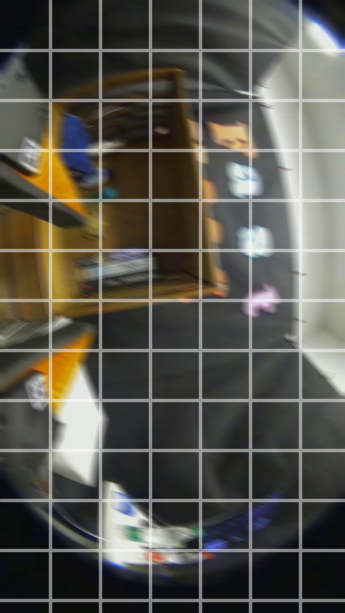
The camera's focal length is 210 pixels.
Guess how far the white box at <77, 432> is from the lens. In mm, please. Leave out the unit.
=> 564
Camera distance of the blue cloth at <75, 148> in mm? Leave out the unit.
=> 388
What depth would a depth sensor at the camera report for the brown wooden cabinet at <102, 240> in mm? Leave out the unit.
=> 701
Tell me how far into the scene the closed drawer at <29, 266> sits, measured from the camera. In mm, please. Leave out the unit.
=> 350
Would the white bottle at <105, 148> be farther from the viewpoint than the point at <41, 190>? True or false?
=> True.
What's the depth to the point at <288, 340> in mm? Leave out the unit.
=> 1553
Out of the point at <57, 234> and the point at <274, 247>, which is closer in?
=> point at <57, 234>
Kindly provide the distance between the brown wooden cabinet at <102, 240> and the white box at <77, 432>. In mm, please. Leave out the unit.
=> 715
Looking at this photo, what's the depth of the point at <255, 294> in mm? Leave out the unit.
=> 1335
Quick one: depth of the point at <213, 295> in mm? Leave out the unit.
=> 1282
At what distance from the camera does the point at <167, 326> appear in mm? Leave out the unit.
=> 1287
